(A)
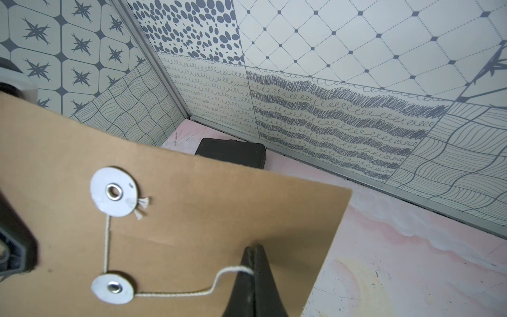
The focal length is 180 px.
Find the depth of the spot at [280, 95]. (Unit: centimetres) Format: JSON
{"value_cm": 46.8}
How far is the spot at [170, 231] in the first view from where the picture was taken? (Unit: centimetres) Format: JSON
{"value_cm": 9.0}
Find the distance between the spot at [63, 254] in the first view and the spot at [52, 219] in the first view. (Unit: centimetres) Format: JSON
{"value_cm": 2.1}
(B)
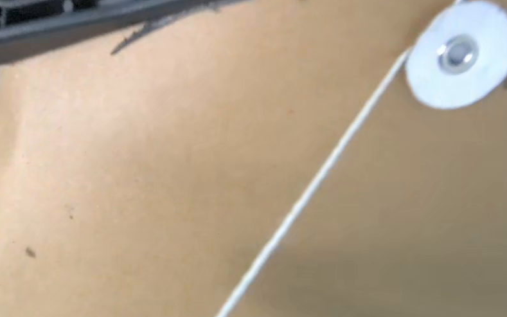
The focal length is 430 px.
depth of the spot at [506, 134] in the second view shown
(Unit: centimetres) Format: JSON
{"value_cm": 10.8}
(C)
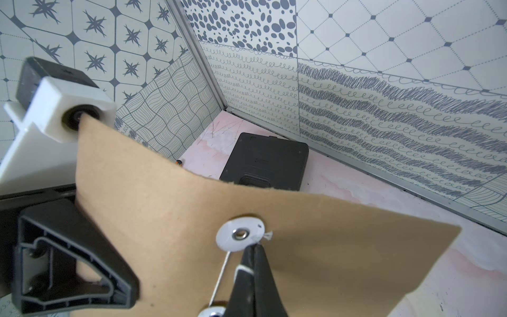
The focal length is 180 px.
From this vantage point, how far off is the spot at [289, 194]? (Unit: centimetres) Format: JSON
{"value_cm": 8.2}
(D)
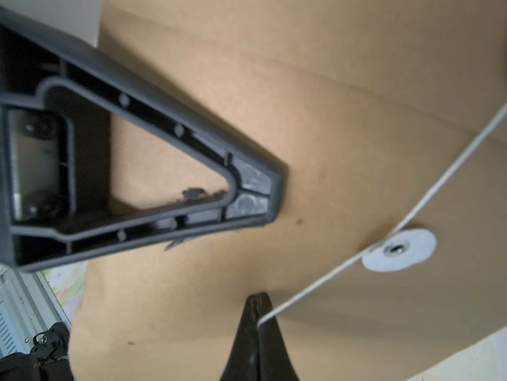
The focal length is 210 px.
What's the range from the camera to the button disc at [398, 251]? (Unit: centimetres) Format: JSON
{"value_cm": 8.5}
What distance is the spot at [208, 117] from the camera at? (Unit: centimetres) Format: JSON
{"value_cm": 6.2}
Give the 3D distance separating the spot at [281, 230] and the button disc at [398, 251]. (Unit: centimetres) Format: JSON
{"value_cm": 4.9}
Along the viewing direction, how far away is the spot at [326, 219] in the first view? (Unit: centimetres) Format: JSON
{"value_cm": 8.6}
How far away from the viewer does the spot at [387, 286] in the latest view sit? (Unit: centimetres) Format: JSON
{"value_cm": 9.8}
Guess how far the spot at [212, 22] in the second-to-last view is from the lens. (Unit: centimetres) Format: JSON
{"value_cm": 50.6}
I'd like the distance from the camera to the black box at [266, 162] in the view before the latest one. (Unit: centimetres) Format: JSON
{"value_cm": 52.4}
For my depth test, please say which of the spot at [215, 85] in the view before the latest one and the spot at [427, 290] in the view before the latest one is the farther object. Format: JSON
{"value": "spot at [215, 85] in the view before the latest one"}
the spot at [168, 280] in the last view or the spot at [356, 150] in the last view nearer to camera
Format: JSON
{"value": "spot at [356, 150] in the last view"}
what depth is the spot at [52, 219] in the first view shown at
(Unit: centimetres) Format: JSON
{"value_cm": 9.5}
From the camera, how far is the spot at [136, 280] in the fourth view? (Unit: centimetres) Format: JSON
{"value_cm": 8.6}
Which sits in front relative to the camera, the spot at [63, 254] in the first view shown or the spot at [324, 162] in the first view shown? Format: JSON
{"value": "spot at [63, 254] in the first view shown"}
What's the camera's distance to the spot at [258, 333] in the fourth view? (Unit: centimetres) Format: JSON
{"value_cm": 7.3}
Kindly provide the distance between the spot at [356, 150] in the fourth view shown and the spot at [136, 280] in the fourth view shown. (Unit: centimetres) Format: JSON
{"value_cm": 9.3}
